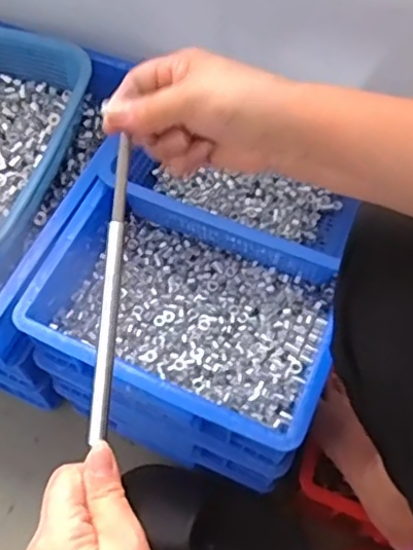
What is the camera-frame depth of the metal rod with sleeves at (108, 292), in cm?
38.8
